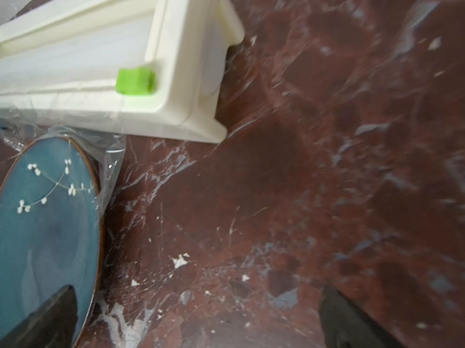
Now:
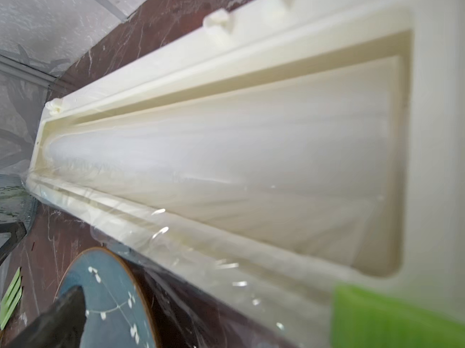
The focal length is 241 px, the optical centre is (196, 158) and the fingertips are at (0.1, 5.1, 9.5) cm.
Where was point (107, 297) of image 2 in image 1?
[46, 182]
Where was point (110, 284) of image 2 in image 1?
[48, 169]
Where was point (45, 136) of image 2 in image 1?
out of view
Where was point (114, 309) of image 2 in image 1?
[53, 188]
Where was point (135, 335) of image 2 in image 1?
[73, 191]
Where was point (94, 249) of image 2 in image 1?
[34, 143]
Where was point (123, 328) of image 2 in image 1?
[62, 195]
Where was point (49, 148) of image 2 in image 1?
out of view
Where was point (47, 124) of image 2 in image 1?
out of view
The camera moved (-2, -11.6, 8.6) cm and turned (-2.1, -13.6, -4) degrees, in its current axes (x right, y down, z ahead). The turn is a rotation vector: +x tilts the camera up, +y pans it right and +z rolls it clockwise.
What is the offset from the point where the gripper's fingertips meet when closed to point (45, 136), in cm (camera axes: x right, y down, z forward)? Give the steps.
In image 1: out of view, so can't triangulate
Estimated depth ≈ 27.2 cm
Right of the camera = (x - centre x) * depth / focal length = (45 - 196) * 27.2 / 241 = -17.0 cm
Down from the camera = (y - centre y) * depth / focal length = (136 - 158) * 27.2 / 241 = -2.5 cm
From the fingertips = (right, down, depth) - fingertips = (-17.0, -2.5, 27.2) - (0.1, 5.1, 9.5) = (-17.1, -7.6, 17.7) cm
Between the fingers? no
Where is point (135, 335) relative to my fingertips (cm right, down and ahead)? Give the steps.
In image 1: (73, 191)
Lens distortion: small
Without the rotation = (73, 191) rotated by (2.1, 13.6, 4) degrees = (137, 174)
Parallax in y = 174 - 335 = -161 px
Pixels from centre = 174 - 158 = 16 px
Depth = (focal length * move down - pixels from centre * move ahead) / parallax = (241 * (-11.6) - 16 * 8.6) / (-161) = (-2795.6 - 137.6) / (-161) = -2933.2 / (-161) = 18.2 cm
Right of the camera ≈ -4.6 cm
Down from the camera ≈ 12.5 cm
From the fingertips = (right, down, depth) - fingertips = (-4.6, 12.5, 18.2) - (0.1, 5.1, 9.5) = (-4.7, 7.4, 8.7) cm
Between the fingers? no
